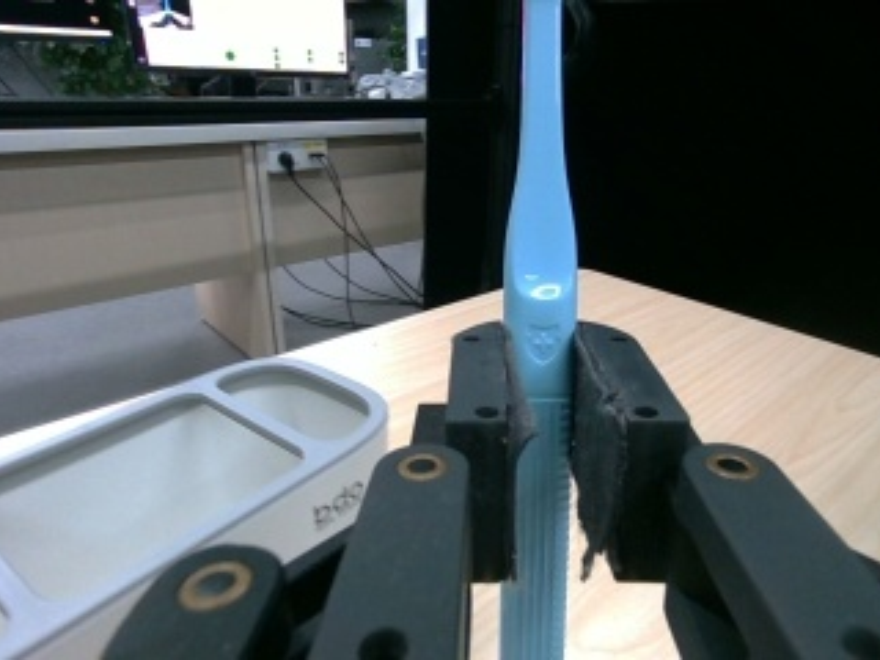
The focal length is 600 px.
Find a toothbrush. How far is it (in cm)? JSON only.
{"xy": [543, 237], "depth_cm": 9.3}
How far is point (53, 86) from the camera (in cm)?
310.8
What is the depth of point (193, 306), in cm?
216.0
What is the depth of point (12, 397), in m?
1.557
